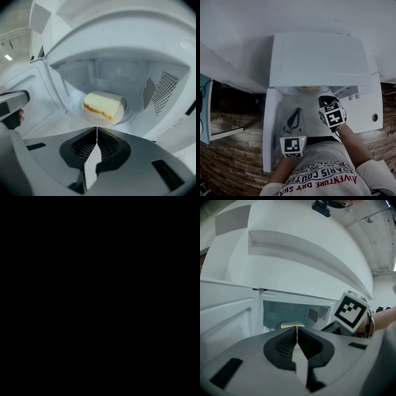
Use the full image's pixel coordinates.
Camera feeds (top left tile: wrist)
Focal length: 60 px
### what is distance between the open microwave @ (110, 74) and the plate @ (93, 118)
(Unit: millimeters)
252 millimeters

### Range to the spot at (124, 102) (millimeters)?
240 millimeters

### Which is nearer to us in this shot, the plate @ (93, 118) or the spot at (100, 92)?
The plate @ (93, 118)

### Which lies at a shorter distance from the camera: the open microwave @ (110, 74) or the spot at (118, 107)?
The spot at (118, 107)

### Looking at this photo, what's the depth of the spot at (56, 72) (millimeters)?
167 millimeters

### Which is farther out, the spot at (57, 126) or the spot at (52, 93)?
The spot at (57, 126)

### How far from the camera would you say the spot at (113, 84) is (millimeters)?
333 millimeters

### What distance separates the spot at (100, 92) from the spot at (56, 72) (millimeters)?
178 millimeters

